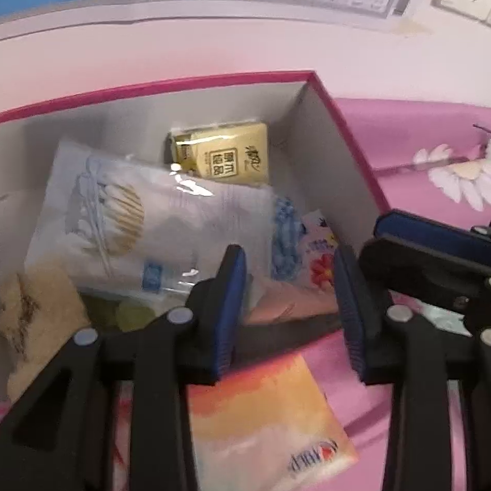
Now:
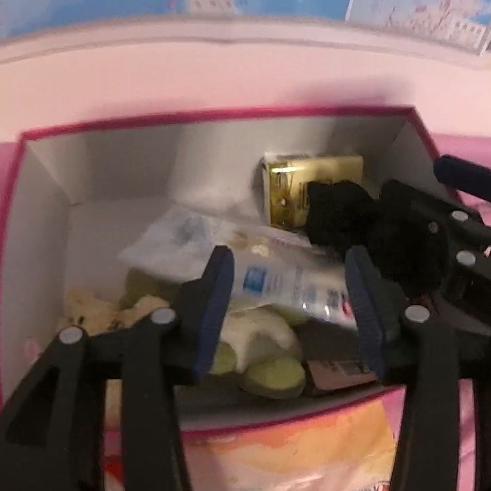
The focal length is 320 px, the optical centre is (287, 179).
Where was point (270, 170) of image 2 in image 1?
[176, 143]
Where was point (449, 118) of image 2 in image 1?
[355, 81]
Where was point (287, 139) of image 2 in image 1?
[191, 111]
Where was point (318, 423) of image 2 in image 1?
[244, 386]
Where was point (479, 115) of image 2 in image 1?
[390, 78]
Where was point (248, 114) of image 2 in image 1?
[149, 89]
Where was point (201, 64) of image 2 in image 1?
[106, 46]
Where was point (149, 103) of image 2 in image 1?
[61, 89]
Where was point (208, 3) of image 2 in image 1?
out of view
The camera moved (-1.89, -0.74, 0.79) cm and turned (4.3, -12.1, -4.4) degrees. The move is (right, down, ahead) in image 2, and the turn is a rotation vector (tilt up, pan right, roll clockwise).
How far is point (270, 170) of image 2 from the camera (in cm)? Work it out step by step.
Match in image 1: (176, 143)
Lens distortion: too large to triangulate
Depth ≈ 23.2 cm
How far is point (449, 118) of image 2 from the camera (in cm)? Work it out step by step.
Match in image 1: (355, 81)
Lens distortion: too large to triangulate
Depth ≈ 28.9 cm
